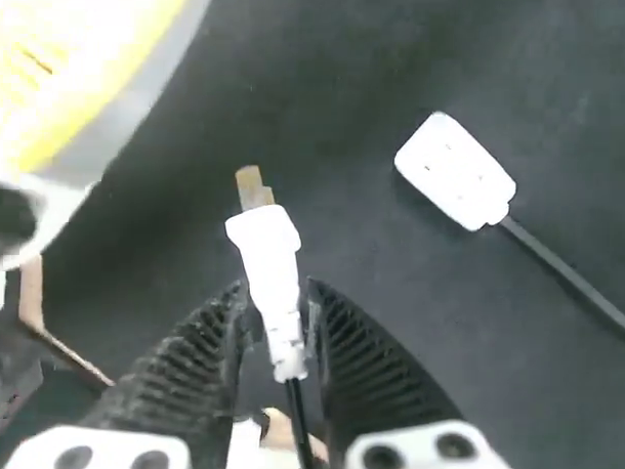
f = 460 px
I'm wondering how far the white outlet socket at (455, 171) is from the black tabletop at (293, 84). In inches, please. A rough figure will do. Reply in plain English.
The white outlet socket at (455, 171) lies at a distance from the black tabletop at (293, 84) of about 3 inches.

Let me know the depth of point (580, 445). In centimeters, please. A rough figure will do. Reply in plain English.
The distance from the camera to point (580, 445) is 27 centimeters.

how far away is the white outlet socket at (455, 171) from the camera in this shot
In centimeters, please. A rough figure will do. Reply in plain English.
The white outlet socket at (455, 171) sits 20 centimeters from the camera.

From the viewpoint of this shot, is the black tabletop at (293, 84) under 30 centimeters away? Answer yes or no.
yes

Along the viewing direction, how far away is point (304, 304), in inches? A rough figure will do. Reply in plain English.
Point (304, 304) has a depth from the camera of 5 inches.

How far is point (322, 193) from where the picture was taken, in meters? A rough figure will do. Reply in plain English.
The distance from the camera to point (322, 193) is 0.22 meters.

